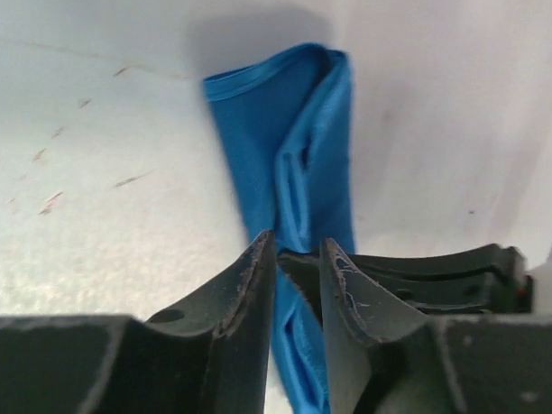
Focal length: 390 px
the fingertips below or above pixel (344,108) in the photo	below
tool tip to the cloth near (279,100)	8.5 cm
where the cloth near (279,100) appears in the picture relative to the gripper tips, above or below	above
